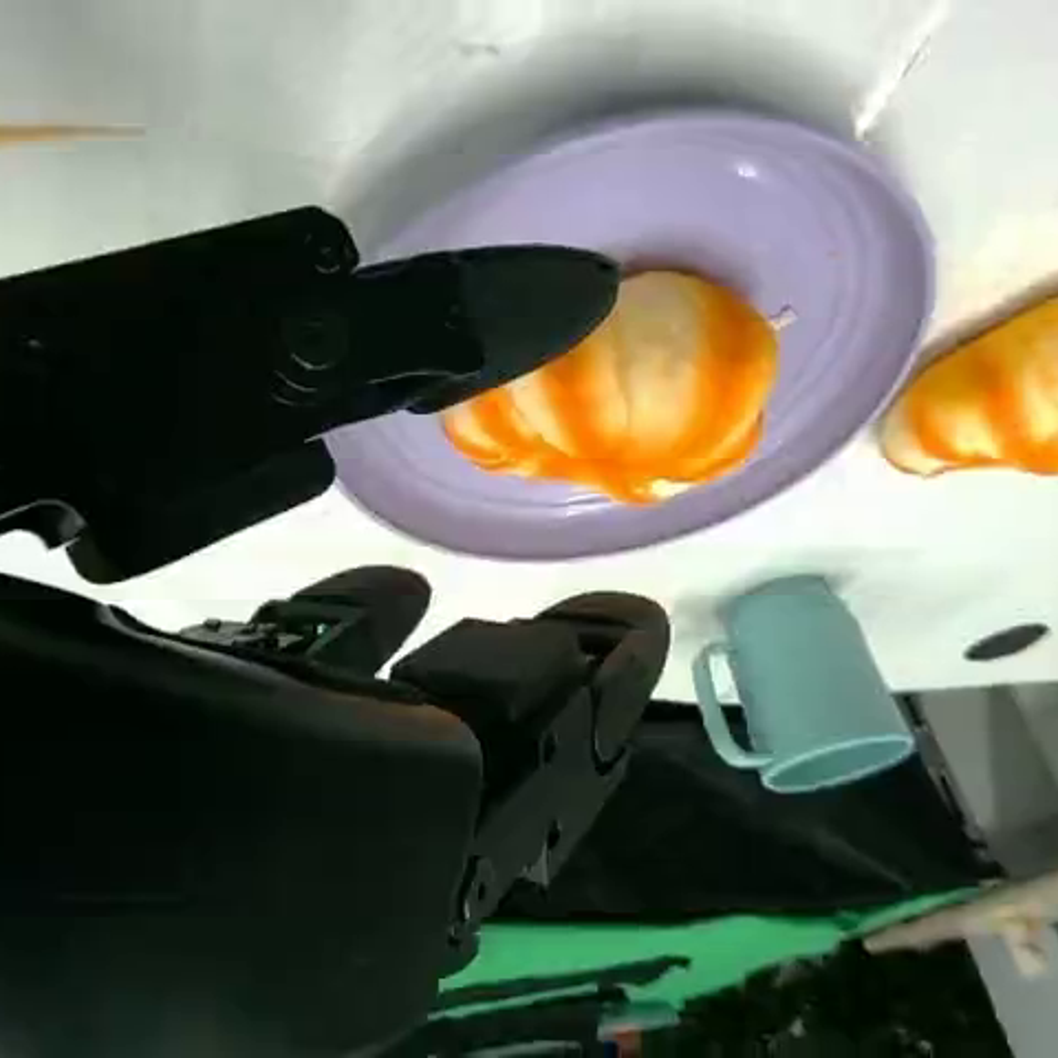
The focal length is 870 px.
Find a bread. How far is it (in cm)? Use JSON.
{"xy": [644, 411], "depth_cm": 24.8}
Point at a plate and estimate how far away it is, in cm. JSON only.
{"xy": [829, 243], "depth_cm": 25.8}
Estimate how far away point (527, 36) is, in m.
0.20
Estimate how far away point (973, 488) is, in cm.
40.7
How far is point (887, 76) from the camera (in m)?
0.22
